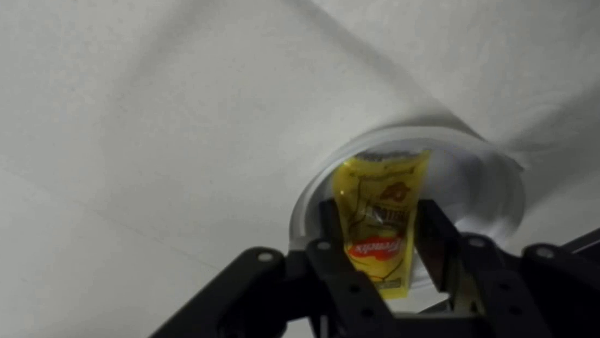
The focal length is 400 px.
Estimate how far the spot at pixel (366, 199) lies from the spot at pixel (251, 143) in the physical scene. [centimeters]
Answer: 5 centimeters or so.
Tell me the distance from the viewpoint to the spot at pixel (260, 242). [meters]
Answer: It's 0.19 meters away.
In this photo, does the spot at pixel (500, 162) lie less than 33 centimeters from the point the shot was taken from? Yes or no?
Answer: Yes
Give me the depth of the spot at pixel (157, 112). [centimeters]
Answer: Around 14 centimeters.
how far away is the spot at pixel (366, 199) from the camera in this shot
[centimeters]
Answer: 15 centimeters.
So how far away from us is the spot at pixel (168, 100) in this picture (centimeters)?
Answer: It's roughly 13 centimeters from the lens.
